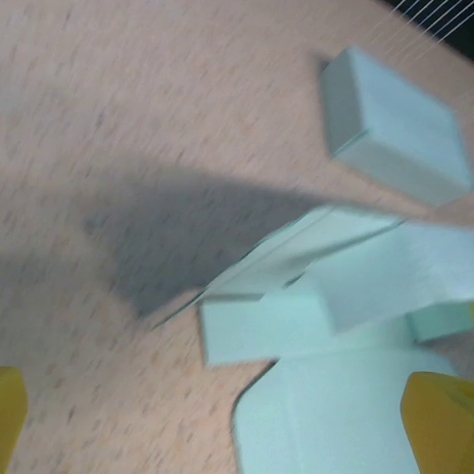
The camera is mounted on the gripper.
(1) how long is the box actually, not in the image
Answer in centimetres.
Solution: 17.5 centimetres
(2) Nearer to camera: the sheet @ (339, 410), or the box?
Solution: The sheet
